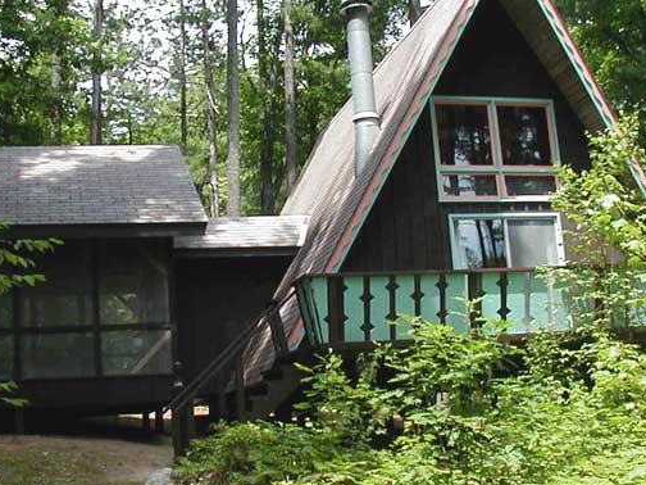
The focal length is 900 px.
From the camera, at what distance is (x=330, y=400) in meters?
8.92

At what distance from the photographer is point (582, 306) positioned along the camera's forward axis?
1086 cm

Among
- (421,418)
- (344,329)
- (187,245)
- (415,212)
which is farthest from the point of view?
(187,245)

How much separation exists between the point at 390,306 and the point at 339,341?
2.76ft

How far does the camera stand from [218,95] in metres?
39.2

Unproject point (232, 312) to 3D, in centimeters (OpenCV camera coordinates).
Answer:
(-164, 127, 1638)

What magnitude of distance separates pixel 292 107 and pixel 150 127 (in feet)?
47.6

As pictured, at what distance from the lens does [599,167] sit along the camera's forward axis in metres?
7.66

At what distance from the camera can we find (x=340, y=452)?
8509 millimetres

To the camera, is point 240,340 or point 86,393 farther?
point 86,393

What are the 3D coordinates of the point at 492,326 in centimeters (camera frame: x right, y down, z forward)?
(137, 68, 731)

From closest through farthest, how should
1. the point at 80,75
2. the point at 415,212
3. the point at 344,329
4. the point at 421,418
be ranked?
the point at 421,418, the point at 344,329, the point at 415,212, the point at 80,75

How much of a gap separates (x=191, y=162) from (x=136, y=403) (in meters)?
28.4

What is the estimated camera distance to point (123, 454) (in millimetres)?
12630

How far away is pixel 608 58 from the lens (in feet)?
97.1

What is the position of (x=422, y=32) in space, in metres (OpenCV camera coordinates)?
(1.71, -3.62, 15.71)

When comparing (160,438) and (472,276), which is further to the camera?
(160,438)

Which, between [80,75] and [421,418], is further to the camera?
[80,75]

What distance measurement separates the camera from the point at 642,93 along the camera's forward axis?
26423 mm

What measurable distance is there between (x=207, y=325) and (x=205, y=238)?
1.64m

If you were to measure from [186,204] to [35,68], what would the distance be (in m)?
11.9

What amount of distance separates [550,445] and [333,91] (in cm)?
2682

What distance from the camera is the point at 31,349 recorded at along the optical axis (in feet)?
47.5
